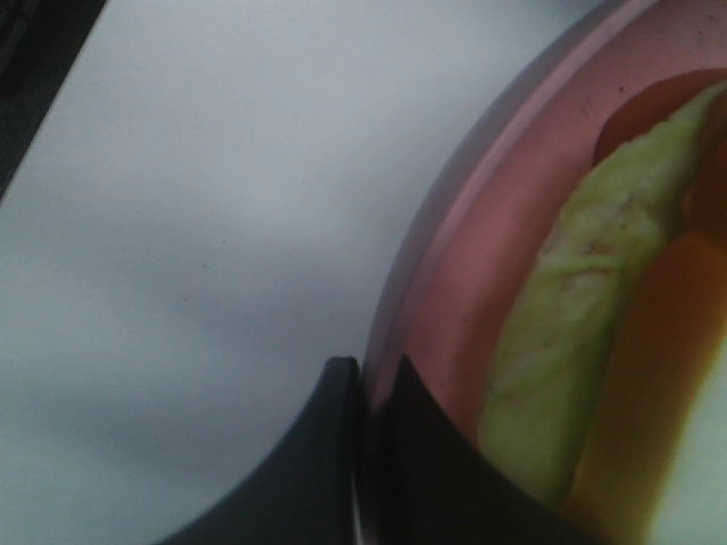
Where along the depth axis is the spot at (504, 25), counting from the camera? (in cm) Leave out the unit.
22.7
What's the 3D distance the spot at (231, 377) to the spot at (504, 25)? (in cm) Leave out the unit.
18.1
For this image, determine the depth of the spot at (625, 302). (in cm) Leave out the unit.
11.7
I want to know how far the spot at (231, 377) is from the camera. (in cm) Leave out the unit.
23.8
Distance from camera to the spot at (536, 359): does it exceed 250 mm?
no
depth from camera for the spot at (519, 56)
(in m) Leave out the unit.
0.231
